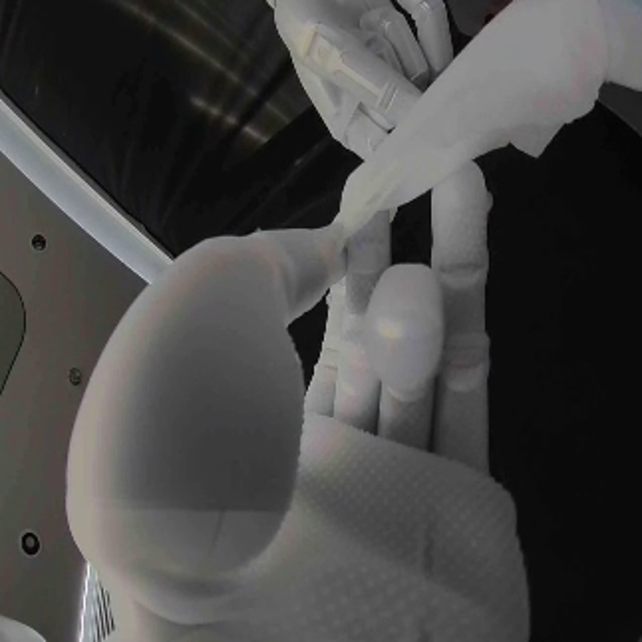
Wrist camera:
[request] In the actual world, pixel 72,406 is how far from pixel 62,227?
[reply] 676 mm
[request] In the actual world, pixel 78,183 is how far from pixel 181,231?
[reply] 622 mm
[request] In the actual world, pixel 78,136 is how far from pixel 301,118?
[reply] 1136 mm
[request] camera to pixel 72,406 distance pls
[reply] 783 mm
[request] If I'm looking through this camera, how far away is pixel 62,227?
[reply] 848 mm
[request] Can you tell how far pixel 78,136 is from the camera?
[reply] 853 mm
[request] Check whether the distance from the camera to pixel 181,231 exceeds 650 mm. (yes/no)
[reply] yes
